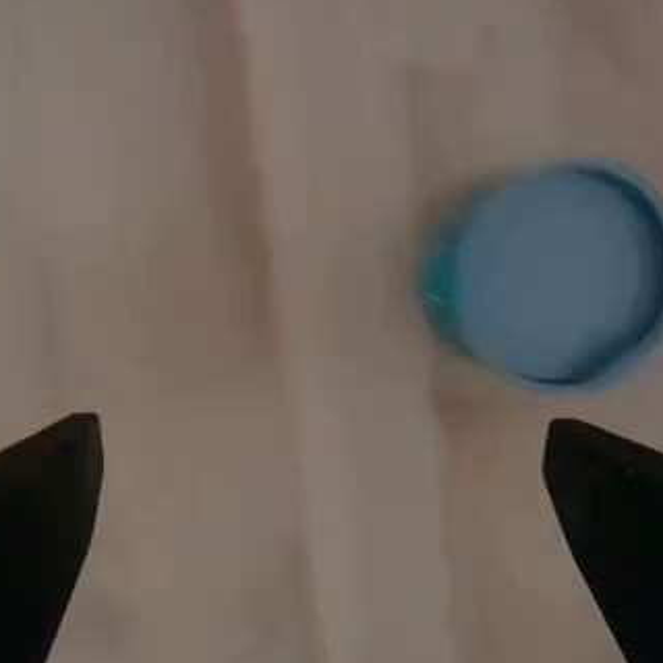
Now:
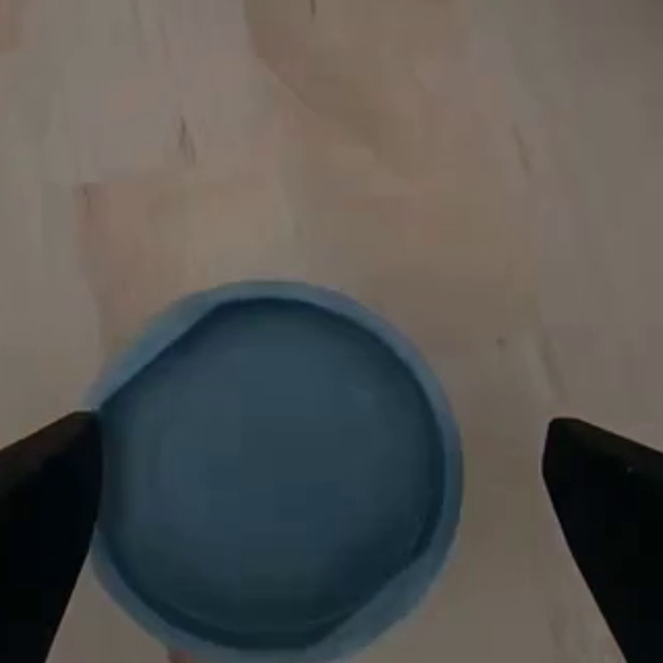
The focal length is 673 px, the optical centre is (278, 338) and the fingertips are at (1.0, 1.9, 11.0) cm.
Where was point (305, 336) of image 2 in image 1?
[588, 195]
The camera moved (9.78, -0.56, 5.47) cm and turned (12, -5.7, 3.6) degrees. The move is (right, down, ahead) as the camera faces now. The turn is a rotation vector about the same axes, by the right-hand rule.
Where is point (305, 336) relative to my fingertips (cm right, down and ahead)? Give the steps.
Same point in image 1: (588, 195)
Lens distortion: small
With the camera's turn undone = (588, 195) rotated by (-12, 5.7, -3.6) degrees = (658, 313)
Disparity in x = 658 - 305 = 353 px
Pixels from centre = 658 - 278 = 380 px
Depth = (focal length * move right - pixels from centre * move ahead) / disparity = (673 * 9.78 - 380 * 5.47) / 353 = (6581.94 - 2078.6) / 353 = 4503.34 / 353 = 12.8 cm
Right of the camera = (x - centre x) * depth / focal length = (305 - 278) * 12.8 / 673 = 0.5 cm
Down from the camera = (y - centre y) * depth / focal length = (336 - 338) * 12.8 / 673 = 0.0 cm
From the fingertips = (right, down, depth) - fingertips = (0.5, 0.0, 12.8) - (1.0, 1.9, 11.0) = (-0.5, -1.9, 1.8) cm
Would the fingertips close on that exact spot? no
